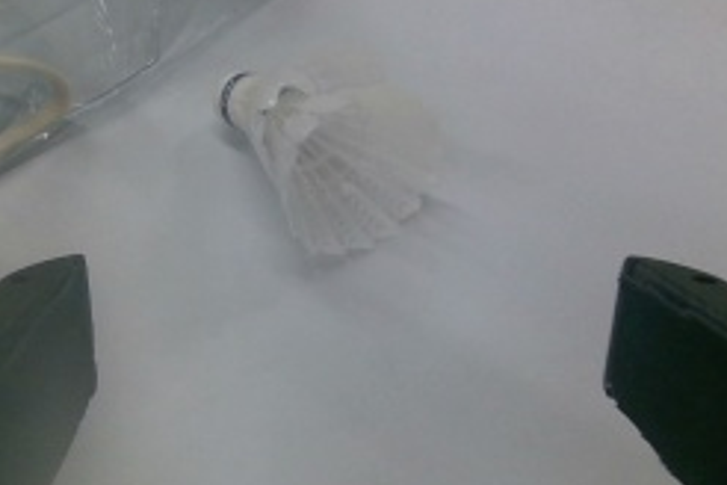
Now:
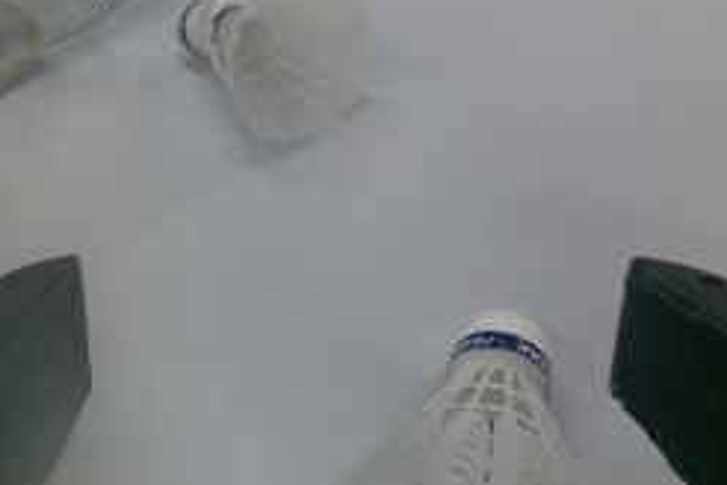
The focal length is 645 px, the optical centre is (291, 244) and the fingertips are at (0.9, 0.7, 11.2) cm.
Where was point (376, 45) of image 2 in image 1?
[442, 146]
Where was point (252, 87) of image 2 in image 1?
[301, 182]
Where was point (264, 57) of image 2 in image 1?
[313, 145]
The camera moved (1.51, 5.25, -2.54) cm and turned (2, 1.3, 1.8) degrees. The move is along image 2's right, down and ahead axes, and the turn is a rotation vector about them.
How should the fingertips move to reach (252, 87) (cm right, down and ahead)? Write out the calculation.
Match in image 1: (301, 182)
Lens distortion: small
Without the rotation = (301, 182) rotated by (-2, -1.3, -1.8) degrees = (285, 205)
Disparity in y = 205 - 87 = 118 px
Pixels from centre = 205 - 244 = -39 px
Depth = (focal length * move down - pixels from centre * move ahead) / disparity = (645 * 5.25 - (-39) * (-2.54)) / 118 = (3386.25 - 99.06) / 118 = 3287.19 / 118 = 27.9 cm
Right of the camera = (x - centre x) * depth / focal length = (252 - 291) * 27.9 / 645 = -1.7 cm
Down from the camera = (y - centre y) * depth / focal length = (87 - 244) * 27.9 / 645 = -6.8 cm
Offset = (right, down, depth) - fingertips = (-1.7, -6.8, 27.9) - (0.9, 0.7, 11.2) = (-2.6, -7.5, 16.7) cm
If I closed now, would that point be between the fingertips? no
